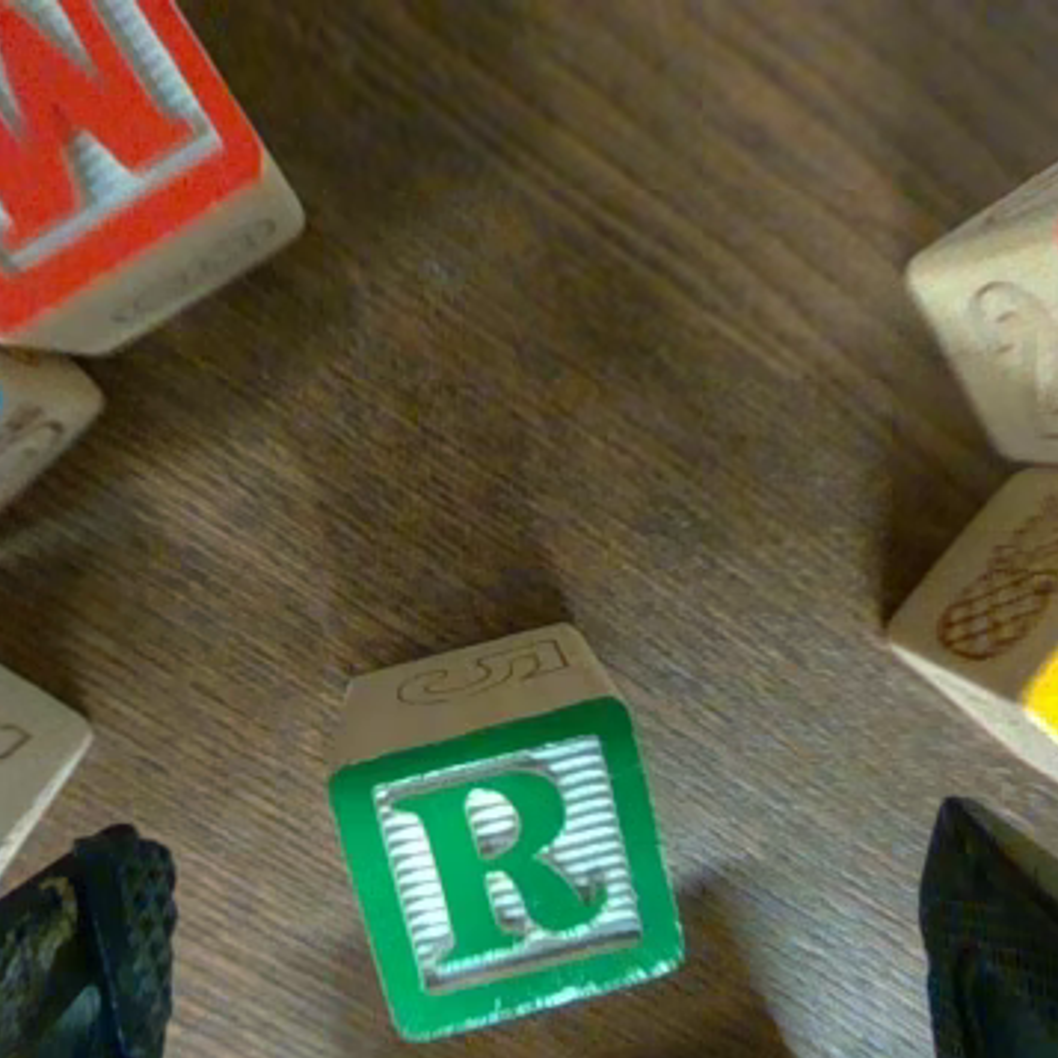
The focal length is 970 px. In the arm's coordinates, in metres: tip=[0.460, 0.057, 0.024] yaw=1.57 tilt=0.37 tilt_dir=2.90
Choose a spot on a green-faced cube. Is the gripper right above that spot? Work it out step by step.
Green-faced cube: at (490, 789)
Where the gripper would land: (504, 875)
Offset right in the image ≈ -0.001 m
Offset up in the image ≈ 0.009 m
Image right, in the arm's axes = (cos(yaw), sin(yaw)) = (cos(1.57), sin(1.57)) = (0.001, 1.000)
Image up, in the arm's axes = (-sin(yaw), cos(yaw)) = (-1.000, 0.001)
Move = offset right · image right + offset up · image up = -0.001 · (0.001, 1.000) + 0.009 · (-1.000, 0.001) = (-0.009, -0.001) m
Target = tip + move = (0.460, 0.057) + (-0.009, -0.001) = (0.451, 0.056) m
Distance to move = √((-0.009)² + (-0.001)²) = 0.009 m
Lined up (within 0.02 m)? 0.009 < 0.02, so yes
